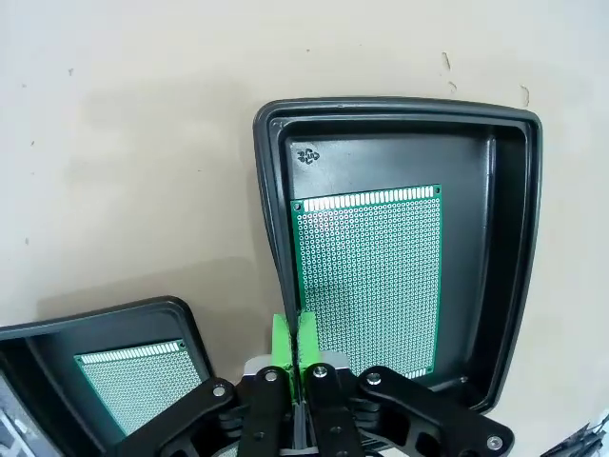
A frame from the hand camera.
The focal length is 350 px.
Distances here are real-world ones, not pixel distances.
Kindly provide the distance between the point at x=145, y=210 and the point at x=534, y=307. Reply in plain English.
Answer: Taking depth into account, the point at x=145, y=210 and the point at x=534, y=307 are 25.5 cm apart.
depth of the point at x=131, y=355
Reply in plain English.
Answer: The camera's distance to the point at x=131, y=355 comes out to 16.9 cm.
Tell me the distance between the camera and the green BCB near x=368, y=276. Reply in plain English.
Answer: The camera sees the green BCB near x=368, y=276 at a depth of 16.7 cm.
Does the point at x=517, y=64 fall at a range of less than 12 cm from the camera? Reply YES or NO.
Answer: NO
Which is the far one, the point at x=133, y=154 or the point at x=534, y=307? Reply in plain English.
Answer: Of the point at x=133, y=154 and the point at x=534, y=307, the camera is farther from the point at x=534, y=307.
